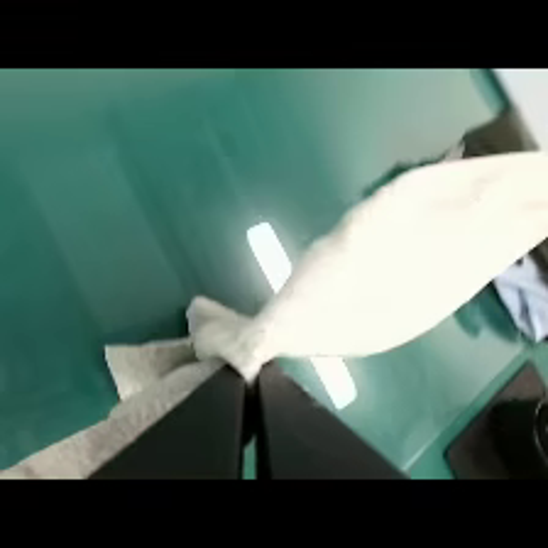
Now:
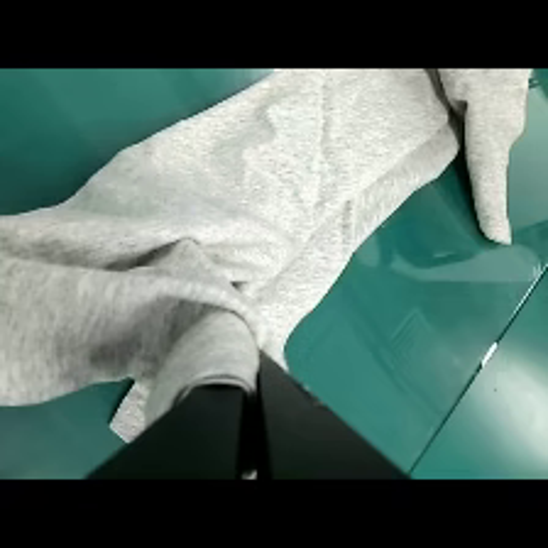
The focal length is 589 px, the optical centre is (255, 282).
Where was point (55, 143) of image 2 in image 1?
[111, 290]
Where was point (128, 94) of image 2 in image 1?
[162, 269]
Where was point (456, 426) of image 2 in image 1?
out of view
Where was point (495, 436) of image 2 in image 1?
out of view
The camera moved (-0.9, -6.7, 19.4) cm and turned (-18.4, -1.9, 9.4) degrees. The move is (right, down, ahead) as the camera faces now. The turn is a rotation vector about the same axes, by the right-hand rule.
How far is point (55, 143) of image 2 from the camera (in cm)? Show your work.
Same point in image 1: (111, 290)
Lens distortion: small
With the camera's turn undone = (111, 290) rotated by (18.4, 1.9, -9.4) degrees = (113, 120)
Disparity in x = 113 - 55 = 58 px
Pixels from centre = 113 - 255 = -142 px
Depth = (focal length × move right - pixels from centre × move ahead) / disparity = (589 × (-0.9) - (-142) × 19.4) / 58 = (-530.1 - (-2754.8)) / 58 = 2224.7 / 58 = 38.4 cm
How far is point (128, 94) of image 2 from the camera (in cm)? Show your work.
Same point in image 1: (162, 269)
Lens distortion: small
With the camera's turn undone = (162, 269) rotated by (18.4, 1.9, -9.4) degrees = (160, 88)
Disparity in x = 160 - 128 = 32 px
Pixels from centre = 160 - 255 = -95 px
Depth = (focal length × move right - pixels from centre × move ahead) / disparity = (589 × (-0.9) - (-95) × 19.4) / 32 = (-530.1 - (-1843)) / 32 = 1312.9 / 32 = 41.0 cm
